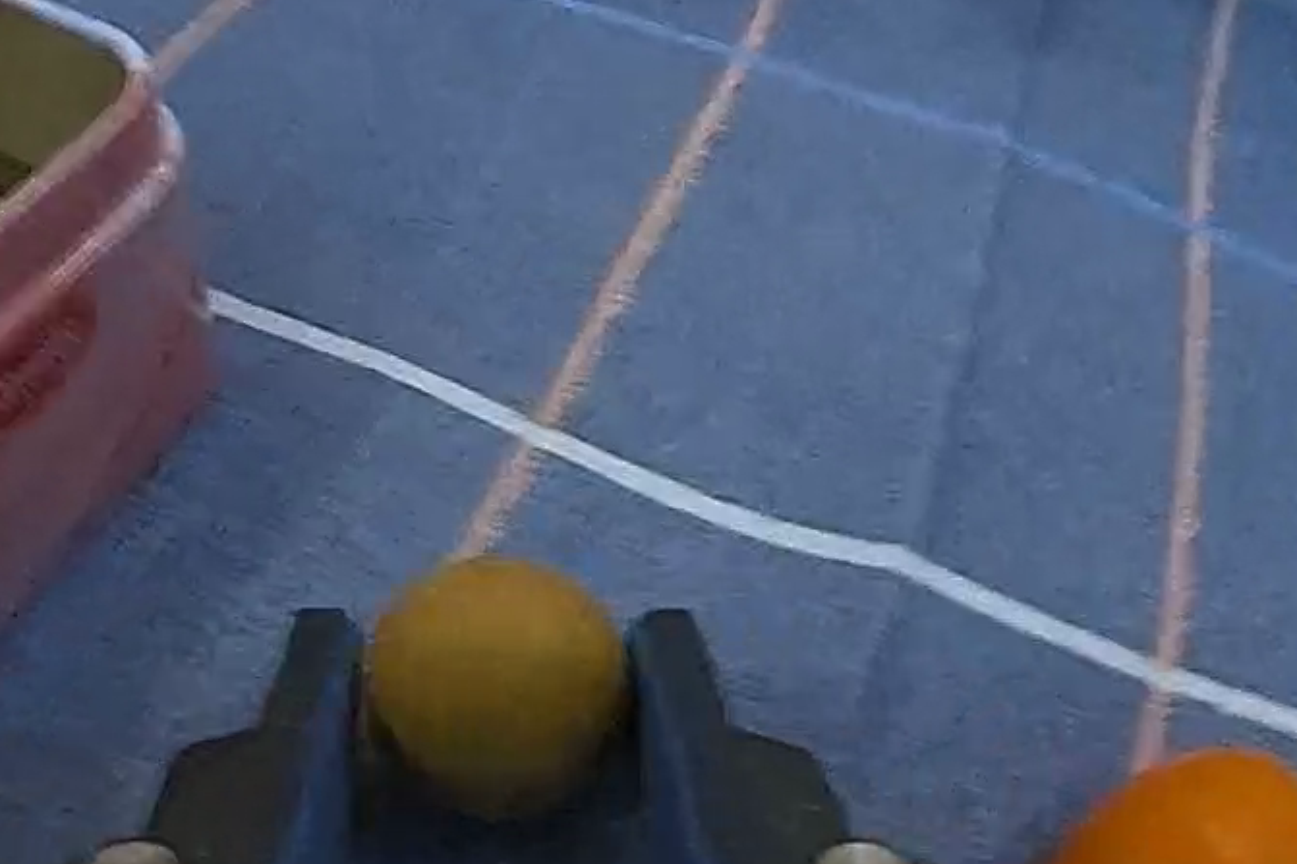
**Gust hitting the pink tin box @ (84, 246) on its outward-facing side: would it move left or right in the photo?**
right

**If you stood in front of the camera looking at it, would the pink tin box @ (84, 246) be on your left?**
no

